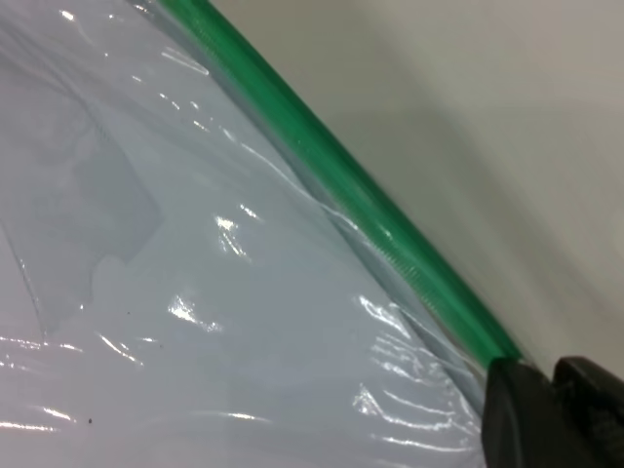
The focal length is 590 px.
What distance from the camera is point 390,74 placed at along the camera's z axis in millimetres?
168

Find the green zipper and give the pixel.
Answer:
(331, 167)

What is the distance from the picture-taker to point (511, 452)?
9.2 centimetres

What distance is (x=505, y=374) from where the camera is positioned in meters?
0.115

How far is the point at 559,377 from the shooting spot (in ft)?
0.411

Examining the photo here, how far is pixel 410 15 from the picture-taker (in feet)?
0.542

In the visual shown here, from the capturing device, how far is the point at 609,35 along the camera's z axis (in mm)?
152

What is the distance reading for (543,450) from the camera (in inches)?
3.47
